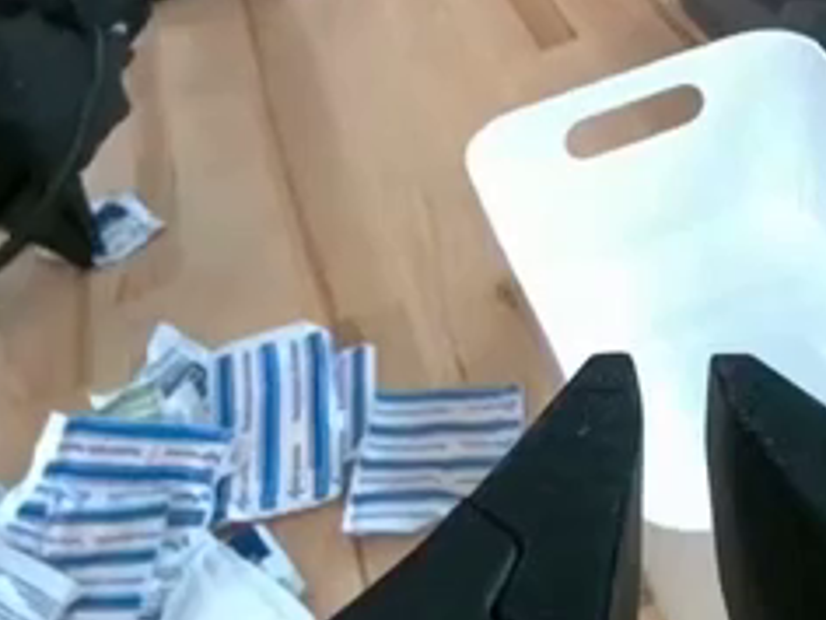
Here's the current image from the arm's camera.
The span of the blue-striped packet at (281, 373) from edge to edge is 1.7 inches.
